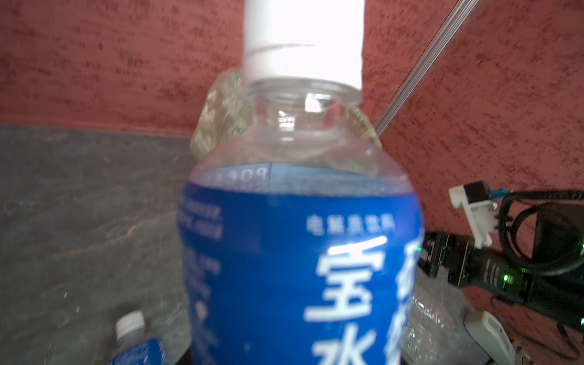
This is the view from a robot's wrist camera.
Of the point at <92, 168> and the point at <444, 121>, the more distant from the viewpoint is the point at <444, 121>.
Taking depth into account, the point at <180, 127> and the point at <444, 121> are 83.8 cm apart.
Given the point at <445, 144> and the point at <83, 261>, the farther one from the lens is the point at <445, 144>.
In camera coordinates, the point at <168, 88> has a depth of 51.4 cm.
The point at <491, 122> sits 58.0 cm from the camera.
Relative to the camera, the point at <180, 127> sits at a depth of 59.9 cm.
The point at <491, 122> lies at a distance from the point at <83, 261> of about 98.2 cm.
